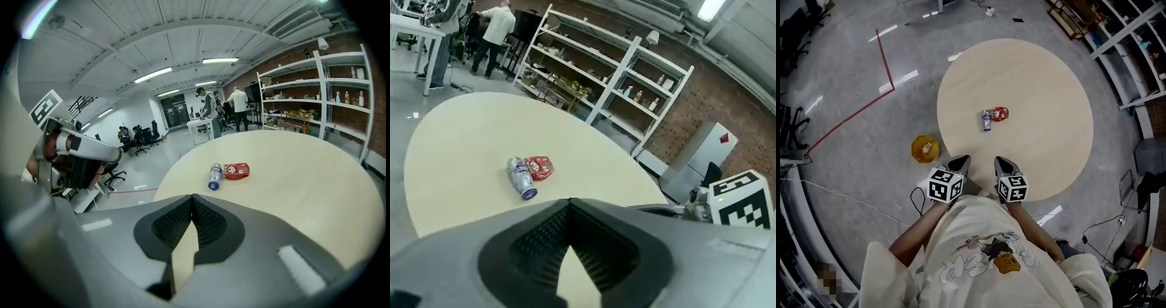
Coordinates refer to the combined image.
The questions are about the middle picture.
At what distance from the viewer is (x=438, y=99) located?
138.0 cm

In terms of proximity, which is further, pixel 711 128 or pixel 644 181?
pixel 711 128

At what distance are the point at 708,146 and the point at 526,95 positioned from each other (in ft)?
11.71

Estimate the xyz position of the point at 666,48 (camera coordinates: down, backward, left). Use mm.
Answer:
(-1963, -2543, -1678)

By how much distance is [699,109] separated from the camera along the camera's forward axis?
8.822 ft

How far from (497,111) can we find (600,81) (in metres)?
2.45

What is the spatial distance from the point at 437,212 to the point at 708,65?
385.0 cm

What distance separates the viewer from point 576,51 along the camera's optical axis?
3.06 meters

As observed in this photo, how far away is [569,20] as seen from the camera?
8.462ft

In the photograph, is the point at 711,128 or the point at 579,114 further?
the point at 579,114

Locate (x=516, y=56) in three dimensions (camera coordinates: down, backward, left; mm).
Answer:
(-2469, -3342, 1685)

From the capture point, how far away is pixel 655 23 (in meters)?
2.29

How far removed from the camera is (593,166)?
63.8cm

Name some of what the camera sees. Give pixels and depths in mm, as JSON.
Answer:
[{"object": "packet", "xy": [539, 167], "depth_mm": 422}]

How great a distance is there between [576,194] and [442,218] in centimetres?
32.1

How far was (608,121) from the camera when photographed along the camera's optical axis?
3336 mm

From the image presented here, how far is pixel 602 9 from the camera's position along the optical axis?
2.68 metres

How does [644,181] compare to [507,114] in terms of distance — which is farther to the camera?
[644,181]
